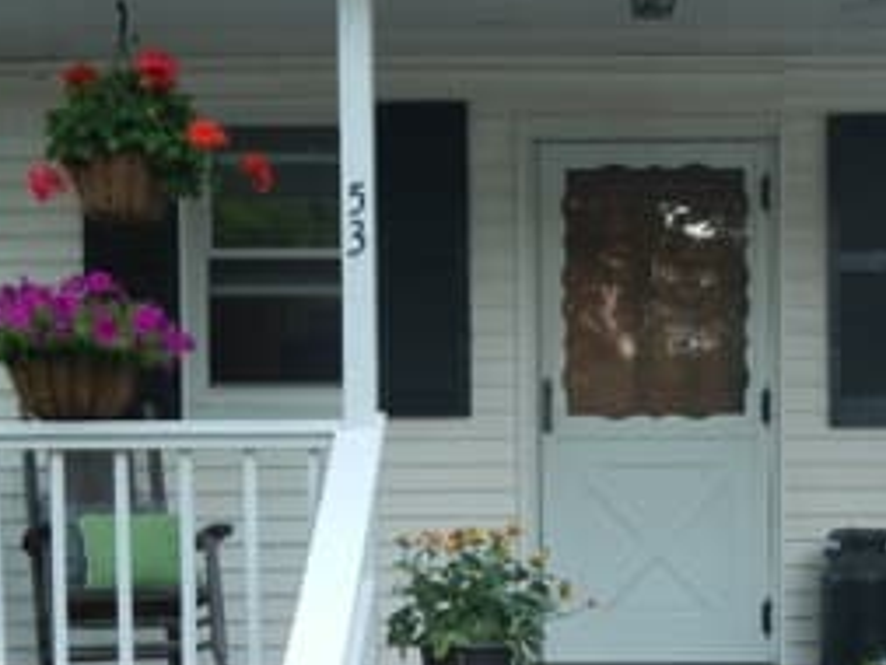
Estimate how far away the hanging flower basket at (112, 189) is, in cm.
662.5
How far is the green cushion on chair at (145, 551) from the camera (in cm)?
700.4
